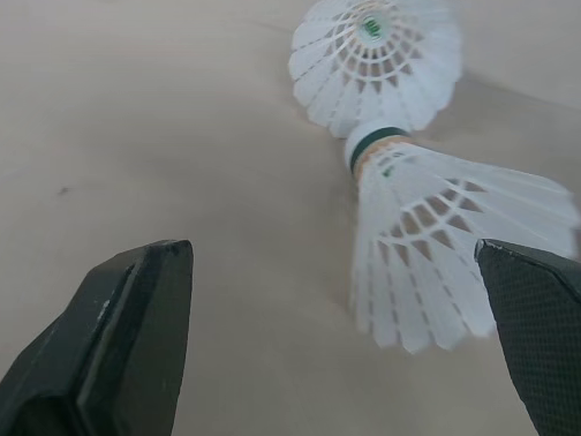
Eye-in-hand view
(1) How much distance separates the camera from the spot at <402, 218>, in inches?
Solution: 5.5
(2) How much distance separates the camera from the spot at <345, 211>, in inches?
Solution: 6.6
(3) How much distance separates the camera from the spot at <431, 218>, in inches?
Solution: 5.5
